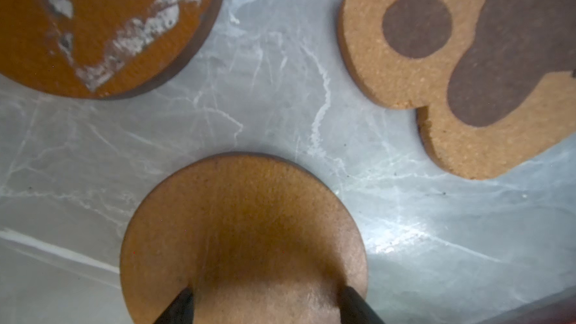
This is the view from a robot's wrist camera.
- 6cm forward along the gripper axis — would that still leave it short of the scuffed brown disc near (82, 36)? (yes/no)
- No.
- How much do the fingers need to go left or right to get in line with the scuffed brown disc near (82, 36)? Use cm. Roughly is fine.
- Left: 6cm.
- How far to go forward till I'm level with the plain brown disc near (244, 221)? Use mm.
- 11mm.
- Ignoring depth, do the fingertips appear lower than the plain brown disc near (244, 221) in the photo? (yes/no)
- Yes.
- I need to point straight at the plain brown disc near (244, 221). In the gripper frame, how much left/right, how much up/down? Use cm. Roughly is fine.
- Left: 1cm, up: 3cm.
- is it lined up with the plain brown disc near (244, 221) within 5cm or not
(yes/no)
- Yes.
